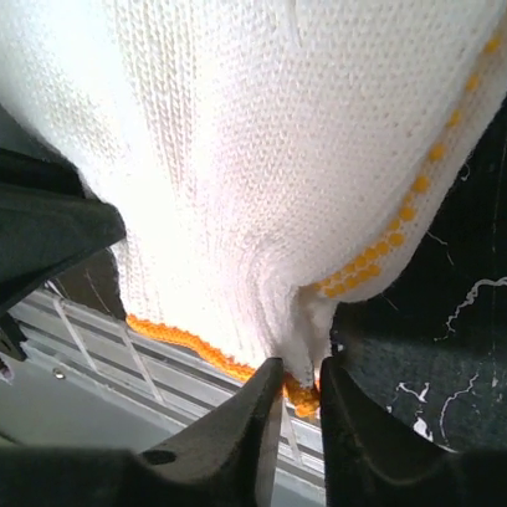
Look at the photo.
[request] What's the camera's distance to the yellow-dotted white knit glove in centimeters? A rough figure will do.
[reply] 10
